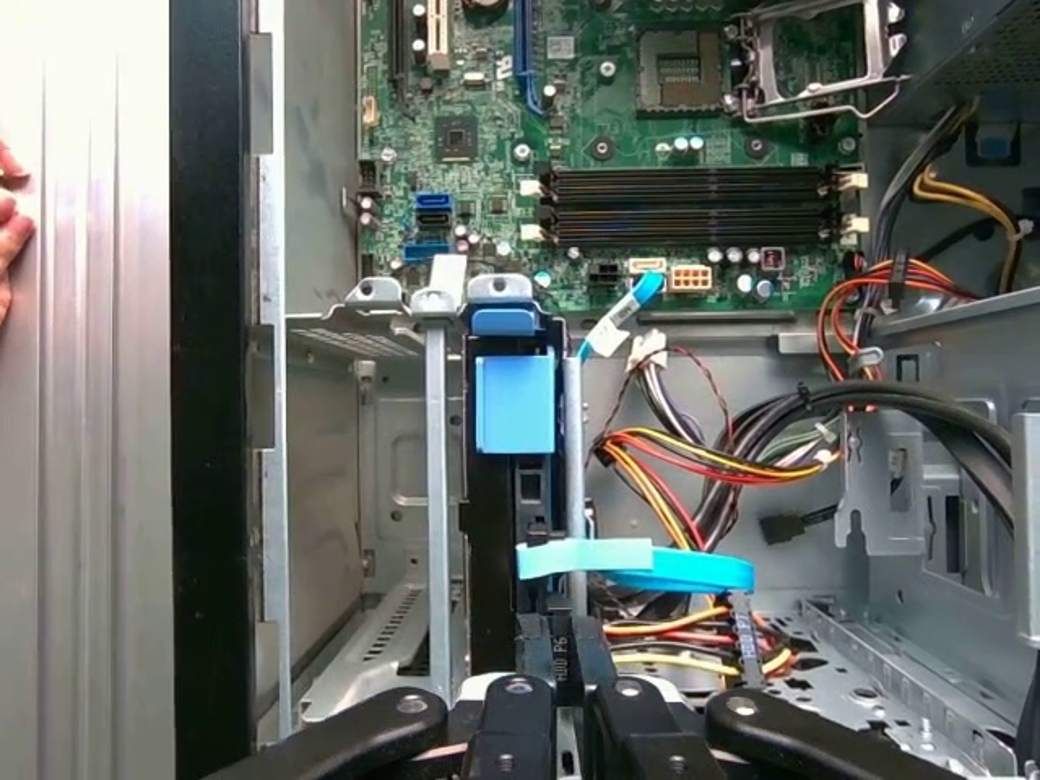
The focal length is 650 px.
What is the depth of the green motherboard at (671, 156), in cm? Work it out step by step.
Physical size ≈ 24.3 cm
Opposite edges: (361, 156), (858, 156)
Size in pixels = 858 - 361 = 497 px
Distance from the camera = focal length · physical size / size in pixels = 650 · 24.3 / 497 = 31.8 cm
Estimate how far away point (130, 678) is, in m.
0.339
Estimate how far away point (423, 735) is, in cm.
9.9
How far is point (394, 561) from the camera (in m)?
0.326
